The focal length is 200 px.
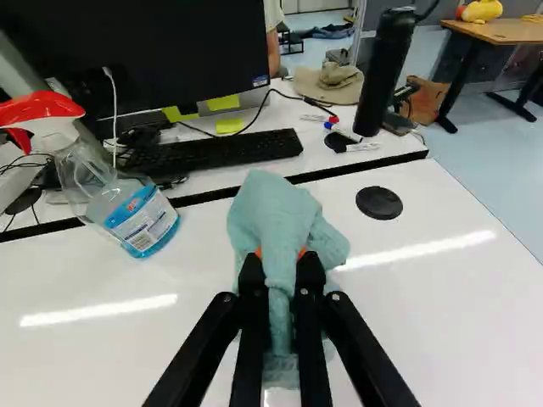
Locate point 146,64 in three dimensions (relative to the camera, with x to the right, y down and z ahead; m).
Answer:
(-0.255, -0.276, 0.379)

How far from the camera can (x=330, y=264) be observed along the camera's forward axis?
160 millimetres

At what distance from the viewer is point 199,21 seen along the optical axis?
1.161ft

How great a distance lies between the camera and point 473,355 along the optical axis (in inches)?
9.82

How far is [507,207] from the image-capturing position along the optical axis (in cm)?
127.7

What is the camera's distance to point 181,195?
0.459 metres

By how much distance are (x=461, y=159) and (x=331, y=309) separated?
206.6cm

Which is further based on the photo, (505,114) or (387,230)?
(505,114)

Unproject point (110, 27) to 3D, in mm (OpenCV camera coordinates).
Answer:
(-284, -305, 325)

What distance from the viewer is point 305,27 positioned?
412.8cm

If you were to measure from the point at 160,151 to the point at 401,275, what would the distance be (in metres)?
0.598

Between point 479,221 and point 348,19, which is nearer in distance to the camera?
point 479,221

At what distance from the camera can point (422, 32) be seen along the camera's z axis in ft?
5.379

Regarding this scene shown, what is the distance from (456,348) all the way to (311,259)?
27.9cm

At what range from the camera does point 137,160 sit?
1.622 feet

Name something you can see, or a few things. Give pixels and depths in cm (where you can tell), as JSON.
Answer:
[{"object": "keyboard", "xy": [221, 156], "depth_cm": 50.0}, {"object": "green towel", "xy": [277, 213]}, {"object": "round black grommet", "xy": [379, 202], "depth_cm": 41.3}]

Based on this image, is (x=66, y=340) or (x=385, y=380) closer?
(x=385, y=380)

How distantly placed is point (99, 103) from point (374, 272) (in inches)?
24.37
